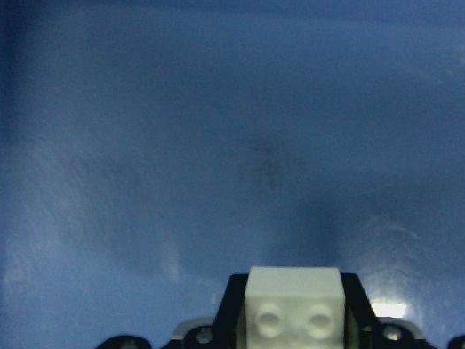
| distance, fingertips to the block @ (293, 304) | 32 millimetres |
